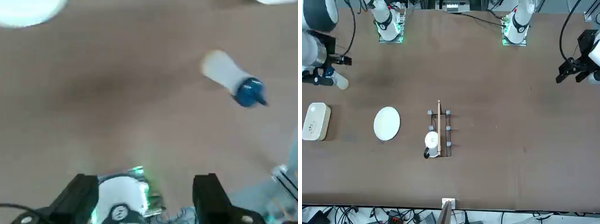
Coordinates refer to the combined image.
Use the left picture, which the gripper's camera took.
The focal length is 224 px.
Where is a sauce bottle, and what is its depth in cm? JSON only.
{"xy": [222, 73], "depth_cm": 47.9}
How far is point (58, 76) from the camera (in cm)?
46.3
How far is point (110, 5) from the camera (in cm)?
42.2
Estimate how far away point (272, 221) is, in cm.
305.5
